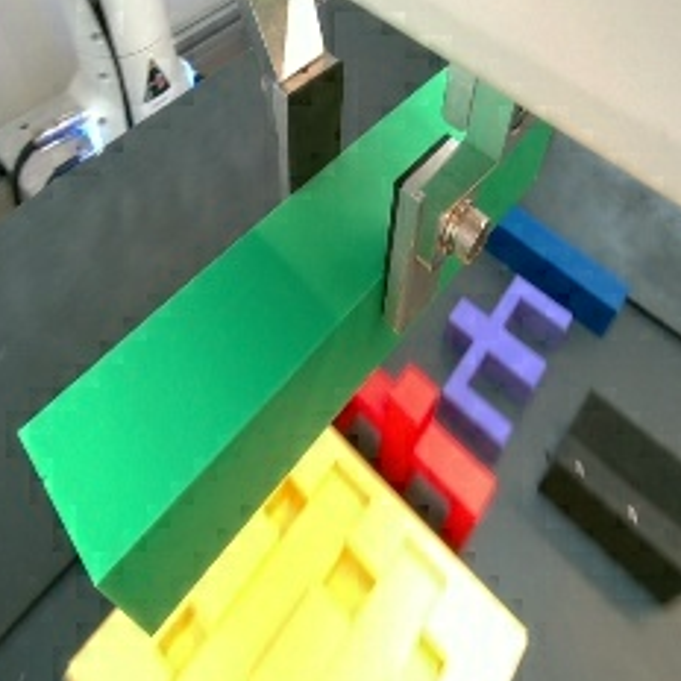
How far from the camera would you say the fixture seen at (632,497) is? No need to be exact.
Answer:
Its depth is about 428 mm.
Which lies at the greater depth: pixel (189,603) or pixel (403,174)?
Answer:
That's pixel (189,603).
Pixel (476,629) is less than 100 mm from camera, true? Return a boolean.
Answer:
False
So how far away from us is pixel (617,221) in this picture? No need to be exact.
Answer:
It's 547 mm away.
